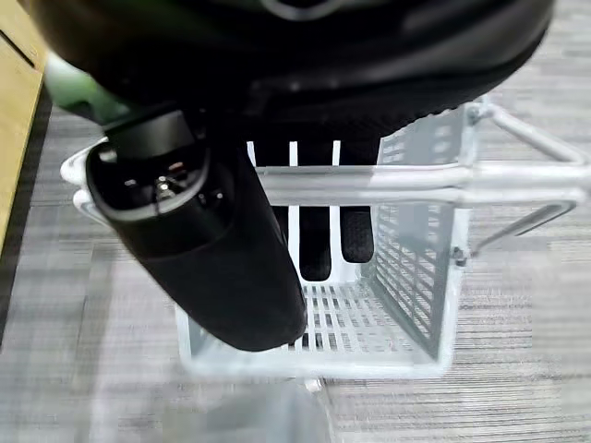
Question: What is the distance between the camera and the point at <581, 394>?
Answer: Approx. 55.8 centimeters.

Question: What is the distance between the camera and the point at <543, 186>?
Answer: Approx. 10.4 centimeters.

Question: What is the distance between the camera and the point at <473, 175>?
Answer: Approx. 9.6 centimeters.

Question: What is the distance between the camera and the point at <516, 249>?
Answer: Approx. 64.3 centimeters.

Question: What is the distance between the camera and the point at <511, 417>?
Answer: Approx. 55.4 centimeters.

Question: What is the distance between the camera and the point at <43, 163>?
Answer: Approx. 72.2 centimeters.

